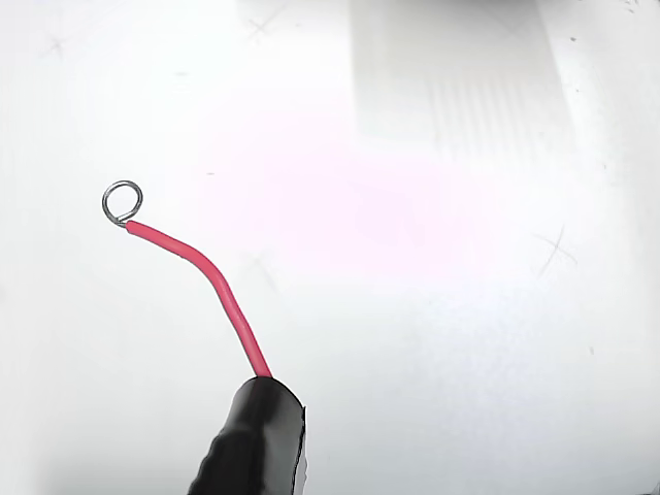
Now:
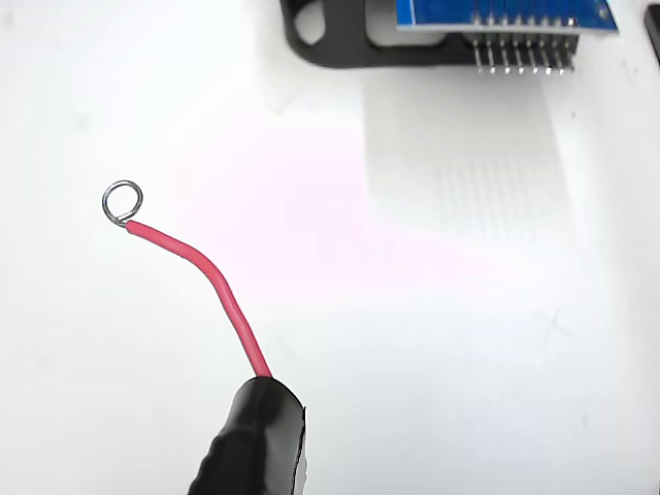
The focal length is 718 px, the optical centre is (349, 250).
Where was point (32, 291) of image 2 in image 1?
out of view
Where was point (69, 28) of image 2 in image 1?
out of view
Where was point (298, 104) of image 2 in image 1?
[280, 25]
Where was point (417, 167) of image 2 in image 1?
[408, 87]
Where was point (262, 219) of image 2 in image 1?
[241, 142]
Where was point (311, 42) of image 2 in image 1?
out of view
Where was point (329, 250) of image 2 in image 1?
[314, 173]
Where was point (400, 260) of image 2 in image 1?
[391, 183]
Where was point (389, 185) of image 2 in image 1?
[378, 105]
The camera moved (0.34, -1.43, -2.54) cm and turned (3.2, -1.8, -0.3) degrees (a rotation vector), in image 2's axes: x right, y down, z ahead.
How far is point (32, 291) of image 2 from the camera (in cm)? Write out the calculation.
Same point in image 1: out of view, so can't triangulate
Depth by eye ~ 30.0 cm
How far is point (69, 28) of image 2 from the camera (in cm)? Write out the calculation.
Same point in image 1: out of view, so can't triangulate
Depth by eye ~ 38.3 cm
